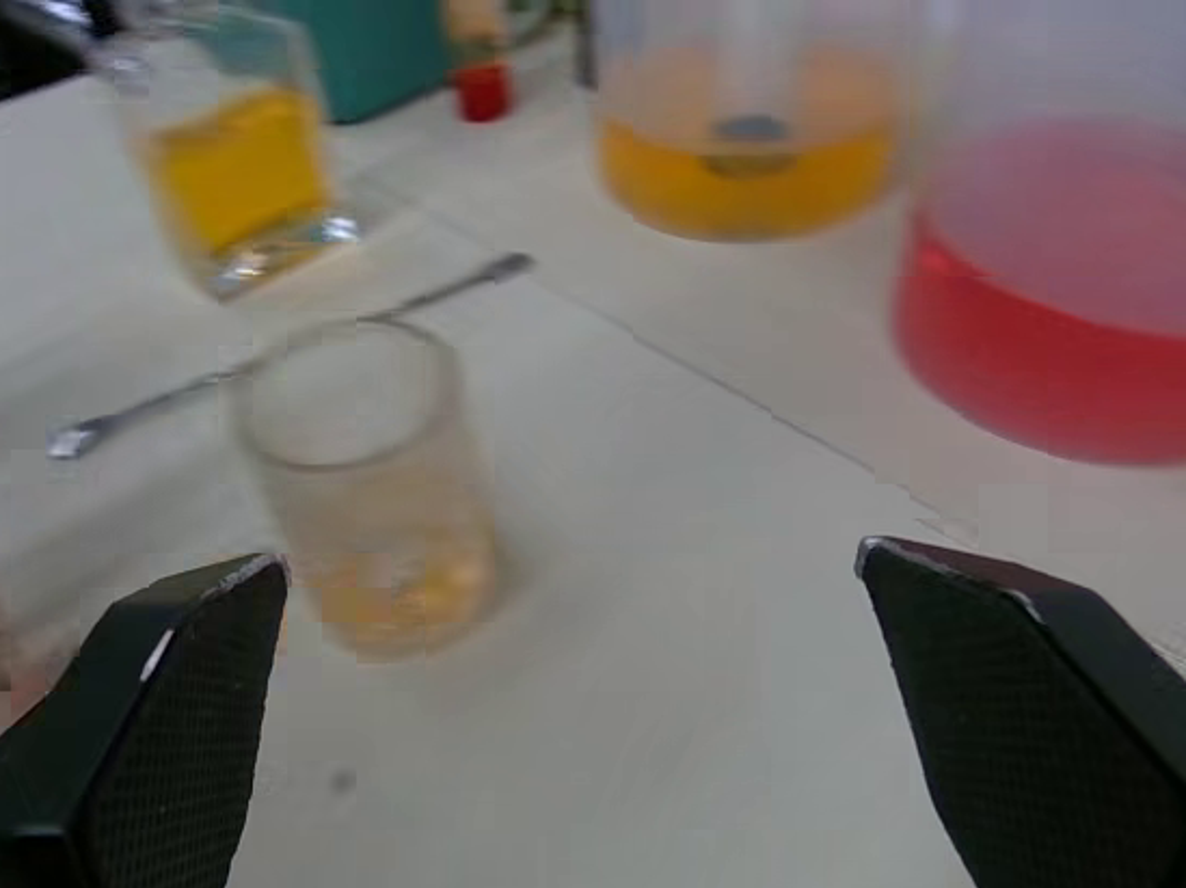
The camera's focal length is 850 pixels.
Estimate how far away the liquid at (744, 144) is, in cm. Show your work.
True size ≈ 15.3 cm
Edge pixels: (599, 146), (895, 142)
Size in the image = √((895 − 599)² + (146 − 142)²) = 296 px
Distance from the camera = focal length × true size / size in the image = 850 × 15.3 / 296 = 43.9 cm
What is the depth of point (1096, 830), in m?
0.06
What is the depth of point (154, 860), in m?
0.07
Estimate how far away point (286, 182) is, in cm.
43.4
